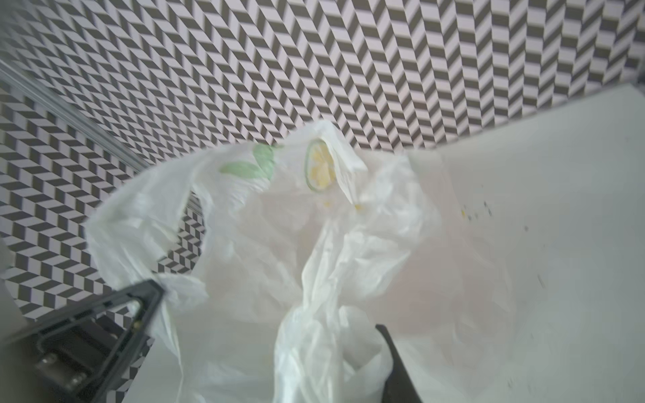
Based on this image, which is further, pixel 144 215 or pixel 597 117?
pixel 597 117

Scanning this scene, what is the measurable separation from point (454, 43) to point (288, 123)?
34.9 centimetres

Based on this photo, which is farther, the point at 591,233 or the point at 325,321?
the point at 591,233

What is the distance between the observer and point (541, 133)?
38.5 cm

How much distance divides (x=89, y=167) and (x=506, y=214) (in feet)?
3.223

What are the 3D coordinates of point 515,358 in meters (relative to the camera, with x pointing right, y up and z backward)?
(0.208, -0.164, -0.255)

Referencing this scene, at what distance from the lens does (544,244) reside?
0.300 meters

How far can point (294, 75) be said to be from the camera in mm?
448

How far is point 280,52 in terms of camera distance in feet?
1.382

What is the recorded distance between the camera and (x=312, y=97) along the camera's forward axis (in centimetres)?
47.6

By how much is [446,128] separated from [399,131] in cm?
9.8

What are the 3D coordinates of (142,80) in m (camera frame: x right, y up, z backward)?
(-0.404, 0.245, -0.481)

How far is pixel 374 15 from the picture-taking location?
367mm

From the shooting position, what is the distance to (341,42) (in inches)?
15.69

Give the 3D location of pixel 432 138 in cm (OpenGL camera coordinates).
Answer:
(22.8, 13.8, -51.3)

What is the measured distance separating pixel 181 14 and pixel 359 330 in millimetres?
541

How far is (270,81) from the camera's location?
46.1 centimetres

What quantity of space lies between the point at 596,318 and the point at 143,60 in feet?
2.587

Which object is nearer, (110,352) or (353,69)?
(110,352)

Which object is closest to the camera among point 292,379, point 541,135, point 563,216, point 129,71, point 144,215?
point 292,379

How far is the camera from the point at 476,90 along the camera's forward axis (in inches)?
17.03

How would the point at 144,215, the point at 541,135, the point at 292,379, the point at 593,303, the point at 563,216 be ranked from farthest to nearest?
the point at 541,135, the point at 563,216, the point at 593,303, the point at 144,215, the point at 292,379

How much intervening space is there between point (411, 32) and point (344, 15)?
4.46 inches
